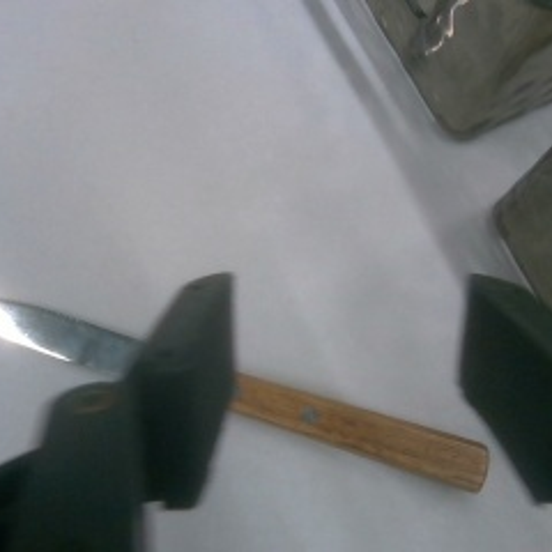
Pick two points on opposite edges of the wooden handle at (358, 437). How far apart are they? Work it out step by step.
Physical size ≈ 1.4 cm
Edge pixels: (353, 452), (367, 411)
Size in the image = √((367 - 353)² + (452 - 411)²) = 43 px
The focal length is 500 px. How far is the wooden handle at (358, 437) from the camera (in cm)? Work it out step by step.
Depth = focal length × physical size / size in the image = 500 × 1.4 / 43 = 16.3 cm
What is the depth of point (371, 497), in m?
0.174
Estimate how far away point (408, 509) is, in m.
0.174
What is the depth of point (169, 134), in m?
0.205
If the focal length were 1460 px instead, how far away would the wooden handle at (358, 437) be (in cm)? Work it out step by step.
Depth = focal length × physical size / size in the image = 1460 × 1.4 / 43 = 47.5 cm
